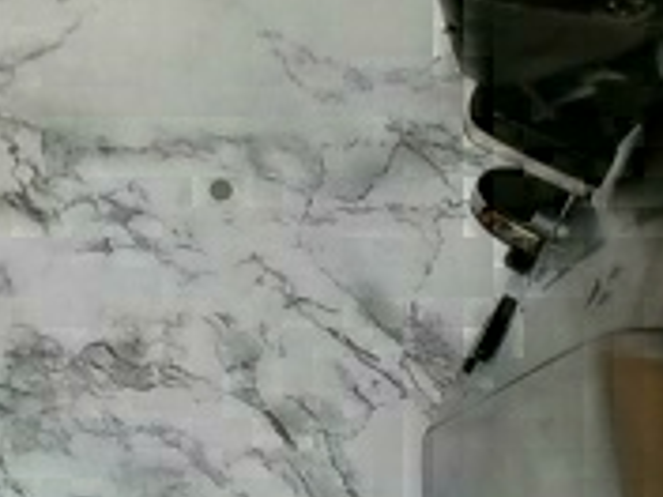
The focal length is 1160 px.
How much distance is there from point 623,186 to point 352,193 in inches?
5.47

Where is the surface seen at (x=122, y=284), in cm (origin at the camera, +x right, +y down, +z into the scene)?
(-5.5, 0.9, 30.7)

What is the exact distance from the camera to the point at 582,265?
0.624ft

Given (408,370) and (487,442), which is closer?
(487,442)

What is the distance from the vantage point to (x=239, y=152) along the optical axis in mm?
319

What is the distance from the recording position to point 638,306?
0.15 m

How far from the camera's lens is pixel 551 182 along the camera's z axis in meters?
0.25

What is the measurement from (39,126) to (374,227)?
0.09 metres

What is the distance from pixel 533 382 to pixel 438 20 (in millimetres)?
172

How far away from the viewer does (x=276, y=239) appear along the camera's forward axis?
313 mm

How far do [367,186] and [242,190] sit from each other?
3.4 centimetres

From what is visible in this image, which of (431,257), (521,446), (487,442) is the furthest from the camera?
(431,257)

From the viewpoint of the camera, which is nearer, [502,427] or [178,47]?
[502,427]

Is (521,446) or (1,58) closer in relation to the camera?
(521,446)

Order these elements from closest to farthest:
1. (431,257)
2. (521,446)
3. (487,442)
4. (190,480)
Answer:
1. (521,446)
2. (487,442)
3. (190,480)
4. (431,257)

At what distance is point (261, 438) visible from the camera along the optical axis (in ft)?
0.98

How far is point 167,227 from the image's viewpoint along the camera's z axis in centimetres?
31.2

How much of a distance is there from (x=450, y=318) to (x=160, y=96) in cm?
9.9

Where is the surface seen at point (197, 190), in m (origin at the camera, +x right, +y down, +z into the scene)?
(-0.036, -0.016, 0.316)

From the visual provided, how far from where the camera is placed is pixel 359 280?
31.2 centimetres

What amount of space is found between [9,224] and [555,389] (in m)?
0.18

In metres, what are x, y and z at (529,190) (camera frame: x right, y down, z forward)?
(0.044, -0.013, 0.257)

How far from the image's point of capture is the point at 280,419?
301 millimetres
